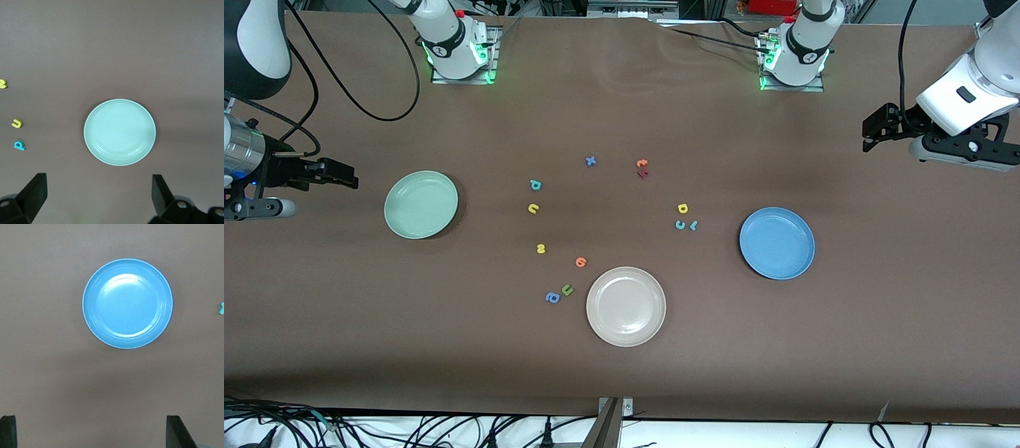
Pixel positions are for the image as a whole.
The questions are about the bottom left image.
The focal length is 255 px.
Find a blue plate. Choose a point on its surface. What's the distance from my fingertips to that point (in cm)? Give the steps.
Where the fingertips would meet: at (92, 421), depth ≈ 16.4 cm
Blue plate: at (127, 302), depth ≈ 57.1 cm
Ahead = object depth - fingertip depth = 57.1 - 16.4 = 40.7 cm
Right of the fingertips ≈ 5.3 cm
Down from the fingertips ≈ -11.2 cm
Total distance = √(ahead² + right² + down²) = √(40.7² + 5.3² + (-11.2)²) = 42.5 cm
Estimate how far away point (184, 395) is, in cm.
60.7
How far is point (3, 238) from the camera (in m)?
0.561
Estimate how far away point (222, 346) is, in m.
0.591
